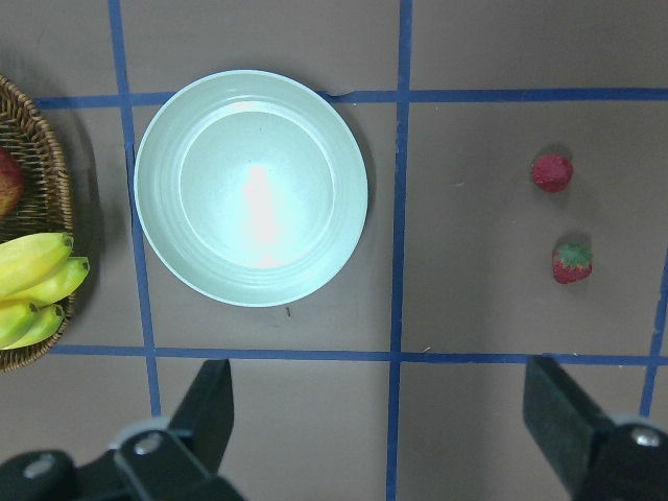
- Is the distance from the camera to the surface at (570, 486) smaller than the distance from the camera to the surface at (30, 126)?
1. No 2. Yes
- 2.
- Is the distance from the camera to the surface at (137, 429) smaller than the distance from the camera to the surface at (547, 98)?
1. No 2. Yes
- 1.
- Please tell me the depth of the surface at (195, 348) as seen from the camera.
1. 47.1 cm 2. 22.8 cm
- 1.
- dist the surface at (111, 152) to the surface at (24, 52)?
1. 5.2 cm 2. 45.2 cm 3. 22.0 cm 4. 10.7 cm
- 4.
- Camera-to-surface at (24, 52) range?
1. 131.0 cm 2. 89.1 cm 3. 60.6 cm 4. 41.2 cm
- 4.
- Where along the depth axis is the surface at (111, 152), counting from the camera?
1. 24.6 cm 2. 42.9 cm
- 2.
